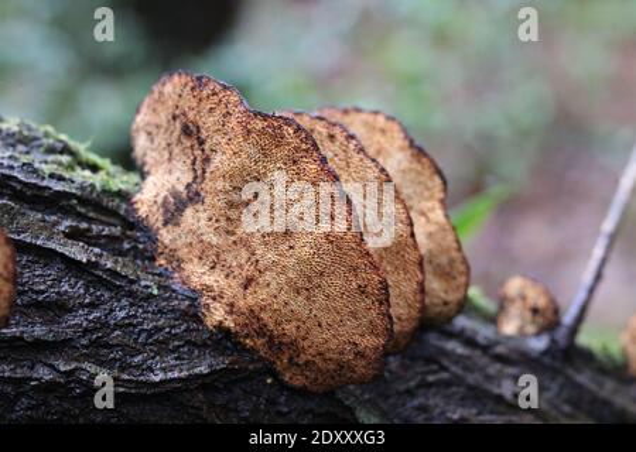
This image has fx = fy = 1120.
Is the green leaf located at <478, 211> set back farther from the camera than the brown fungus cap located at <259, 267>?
yes

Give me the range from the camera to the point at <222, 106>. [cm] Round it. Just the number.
21

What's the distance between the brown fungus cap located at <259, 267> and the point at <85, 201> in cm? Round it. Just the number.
4

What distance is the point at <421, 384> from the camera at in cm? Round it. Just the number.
24

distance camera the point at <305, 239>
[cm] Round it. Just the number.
21

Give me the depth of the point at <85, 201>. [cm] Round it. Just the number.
22

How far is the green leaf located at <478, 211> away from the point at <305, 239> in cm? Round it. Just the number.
13

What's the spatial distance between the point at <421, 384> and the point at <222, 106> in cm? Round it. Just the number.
8

